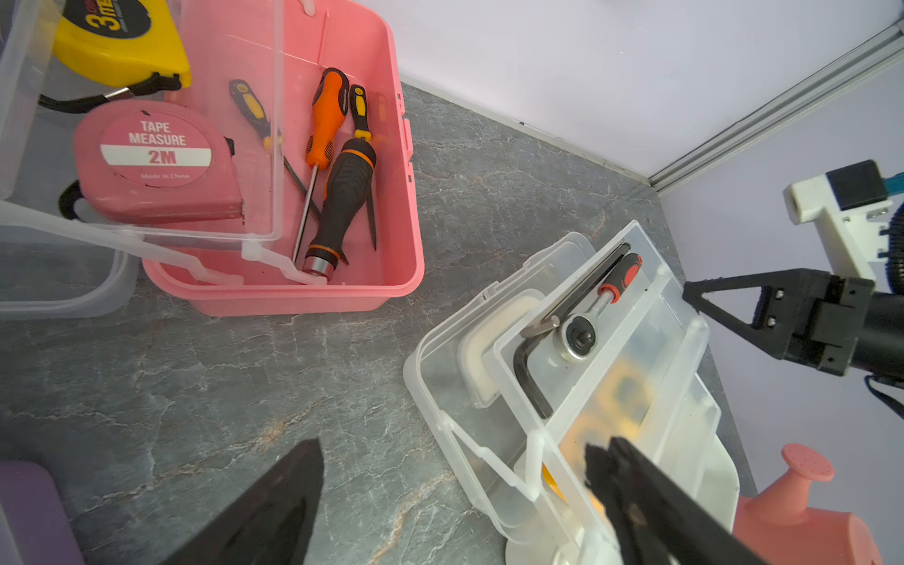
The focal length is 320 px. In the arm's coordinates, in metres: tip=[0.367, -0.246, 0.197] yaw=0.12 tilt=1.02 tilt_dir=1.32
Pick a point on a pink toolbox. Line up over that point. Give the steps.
Pink toolbox: pixel (343, 38)
Where the gripper would land: (331, 448)
Gap right in the picture ≈ -0.055 m (as if seen from straight overhead; perspective puts the point's pixel right of the landing spot)
Gap up in the picture ≈ 0.345 m
Picture right, in the arm's axes = (cos(yaw), sin(yaw)) = (cos(0.12), sin(0.12)) = (0.993, 0.120)
Picture up, in the arm's axes = (-sin(yaw), cos(yaw)) = (-0.120, 0.993)
Move = gap right × picture right + gap up × picture up = -0.055 × (0.993, 0.120) + 0.345 × (-0.120, 0.993) = (-0.096, 0.336) m
Target = tip + move = (0.367, -0.246) + (-0.096, 0.336) = (0.271, 0.090) m
Length of the move = √((-0.096)² + 0.336²) = 0.349 m
Already lined up (within 0.02 m)? 0.349 ≥ 0.02, so no
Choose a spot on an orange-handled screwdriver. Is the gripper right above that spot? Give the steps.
Orange-handled screwdriver: pixel (331, 97)
Where the gripper would land: (331, 448)
Gap right in the picture ≈ -0.054 m
Gap up in the picture ≈ 0.277 m
Picture right, in the arm's axes = (cos(yaw), sin(yaw)) = (cos(0.12), sin(0.12)) = (0.993, 0.120)
Picture up, in the arm's axes = (-sin(yaw), cos(yaw)) = (-0.120, 0.993)
Move = gap right × picture right + gap up × picture up = -0.054 × (0.993, 0.120) + 0.277 × (-0.120, 0.993) = (-0.087, 0.269) m
Target = tip + move = (0.367, -0.246) + (-0.087, 0.269) = (0.280, 0.023) m
Length of the move = √((-0.087)² + 0.269²) = 0.283 m
Lined up (within 0.02 m)? 0.283 ≥ 0.02, so no
